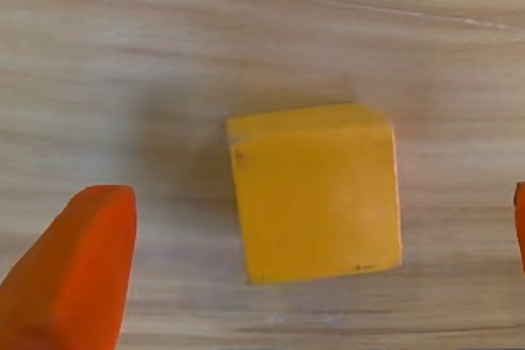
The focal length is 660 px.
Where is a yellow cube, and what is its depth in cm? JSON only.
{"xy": [313, 169], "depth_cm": 16.1}
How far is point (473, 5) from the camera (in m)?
0.196
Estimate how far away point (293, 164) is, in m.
0.161
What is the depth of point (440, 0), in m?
0.194
